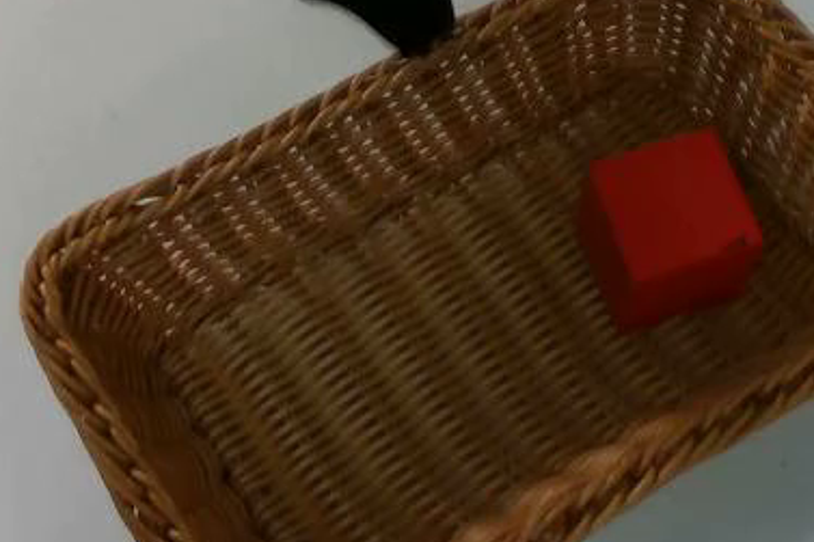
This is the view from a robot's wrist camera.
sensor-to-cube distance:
46.8cm.
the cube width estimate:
6.5cm.
